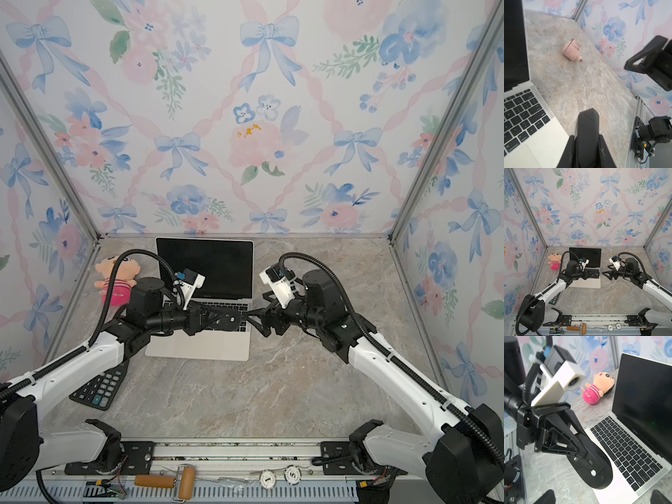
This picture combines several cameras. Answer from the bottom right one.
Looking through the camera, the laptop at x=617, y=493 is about 12.1 in away.
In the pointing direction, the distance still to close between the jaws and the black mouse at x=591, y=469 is 2.8 in.
